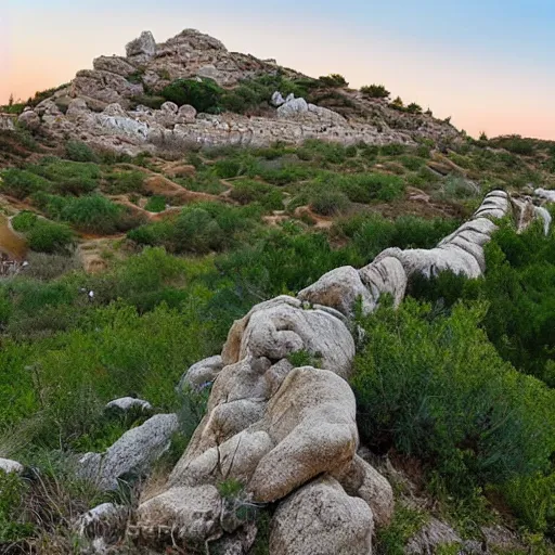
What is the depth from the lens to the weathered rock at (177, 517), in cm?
270.3
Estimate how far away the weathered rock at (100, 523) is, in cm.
290.0
